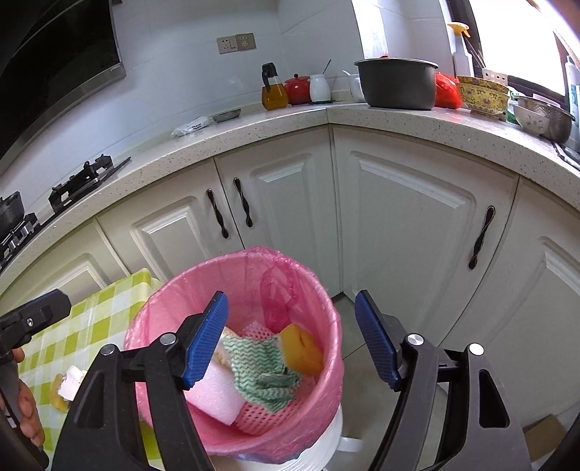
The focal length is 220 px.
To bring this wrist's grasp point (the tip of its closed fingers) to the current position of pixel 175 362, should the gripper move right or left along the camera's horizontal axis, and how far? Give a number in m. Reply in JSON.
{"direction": "left", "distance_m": 0.043}

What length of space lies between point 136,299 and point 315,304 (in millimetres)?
347

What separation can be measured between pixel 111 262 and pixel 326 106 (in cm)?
65.3

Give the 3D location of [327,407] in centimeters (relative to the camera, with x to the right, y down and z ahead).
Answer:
(3.0, 13.8, 14.4)

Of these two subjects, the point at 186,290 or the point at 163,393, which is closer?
the point at 163,393

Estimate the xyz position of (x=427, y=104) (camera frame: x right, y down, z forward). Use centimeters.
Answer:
(26.6, -26.5, 31.9)

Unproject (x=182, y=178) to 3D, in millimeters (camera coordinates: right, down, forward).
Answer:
(-225, -126, 409)

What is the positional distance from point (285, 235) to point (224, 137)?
1.036 ft

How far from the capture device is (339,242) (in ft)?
2.419

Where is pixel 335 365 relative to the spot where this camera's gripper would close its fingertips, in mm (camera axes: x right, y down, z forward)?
(33, 61, 23)

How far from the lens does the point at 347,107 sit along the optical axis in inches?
16.88

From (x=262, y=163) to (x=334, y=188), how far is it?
0.752 ft

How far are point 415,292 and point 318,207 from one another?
352 mm

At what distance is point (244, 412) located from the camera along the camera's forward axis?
20.6cm

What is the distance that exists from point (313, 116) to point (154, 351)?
514mm

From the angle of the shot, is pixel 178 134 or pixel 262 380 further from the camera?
pixel 178 134

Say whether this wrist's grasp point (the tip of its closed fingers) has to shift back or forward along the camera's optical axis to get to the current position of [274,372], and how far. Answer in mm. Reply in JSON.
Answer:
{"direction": "forward", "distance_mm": 93}

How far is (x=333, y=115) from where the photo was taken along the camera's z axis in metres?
0.447

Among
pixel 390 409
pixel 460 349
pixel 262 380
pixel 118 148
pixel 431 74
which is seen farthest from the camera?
pixel 118 148

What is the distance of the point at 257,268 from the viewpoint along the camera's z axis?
0.283 metres

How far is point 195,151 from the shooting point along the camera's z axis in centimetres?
37.4

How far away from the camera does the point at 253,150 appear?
0.458 meters

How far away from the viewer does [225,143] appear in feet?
1.296

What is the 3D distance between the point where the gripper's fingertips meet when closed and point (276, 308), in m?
0.209

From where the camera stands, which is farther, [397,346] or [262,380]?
[262,380]

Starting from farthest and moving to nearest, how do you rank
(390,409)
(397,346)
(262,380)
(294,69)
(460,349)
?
(294,69) → (390,409) → (460,349) → (262,380) → (397,346)

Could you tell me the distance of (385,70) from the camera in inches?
11.67
